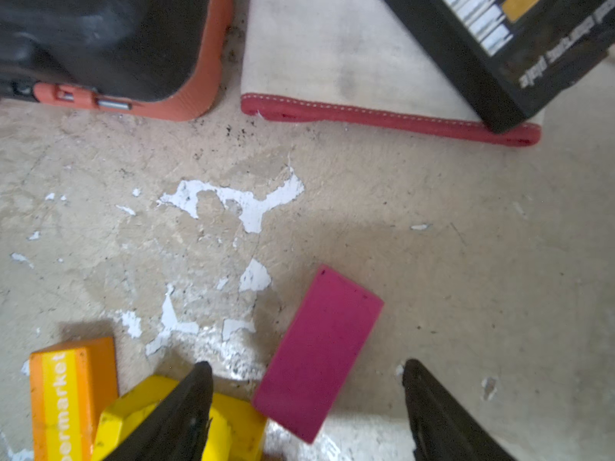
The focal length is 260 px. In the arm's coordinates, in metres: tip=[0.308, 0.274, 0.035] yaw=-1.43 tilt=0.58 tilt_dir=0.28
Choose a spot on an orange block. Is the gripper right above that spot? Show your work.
Orange block: at (72, 368)
Going straight down, the gripper lands at: (305, 366)
Gap right in the picture ≈ -0.099 m
Gap up in the picture ≈ -0.003 m
Picture right, in the arm's axes = (cos(yaw), sin(yaw)) = (cos(-1.43), sin(-1.43)) = (0.140, -0.990)
Picture up, in the arm's axes = (-sin(yaw), cos(yaw)) = (0.990, 0.140)
Move = gap right · picture right + gap up · picture up = -0.099 · (0.140, -0.990) + (-0.003) · (0.990, 0.140) = (-0.017, 0.098) m
Goal = tip + move = (0.308, 0.274) + (-0.017, 0.098) = (0.291, 0.372) m
Length of the move = √((-0.017)² + 0.098²) = 0.099 m
Lined up (within 0.02 m)? 0.099 ≥ 0.02, so no
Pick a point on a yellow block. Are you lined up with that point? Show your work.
Yellow block: at (236, 421)
Going straight down, the gripper lands at: (305, 366)
Gap right in the picture ≈ -0.028 m
Gap up in the picture ≈ -0.020 m
Picture right, in the arm's axes = (cos(yaw), sin(yaw)) = (cos(-1.43), sin(-1.43)) = (0.140, -0.990)
Picture up, in the arm's axes = (-sin(yaw), cos(yaw)) = (0.990, 0.140)
Move = gap right · picture right + gap up · picture up = -0.028 · (0.140, -0.990) + (-0.020) · (0.990, 0.140) = (-0.024, 0.025) m
Goal = tip + move = (0.308, 0.274) + (-0.024, 0.025) = (0.284, 0.299) m
Length of the move = √((-0.024)² + 0.025²) = 0.035 m
Lined up (within 0.02 m)? 0.035 ≥ 0.02, so no
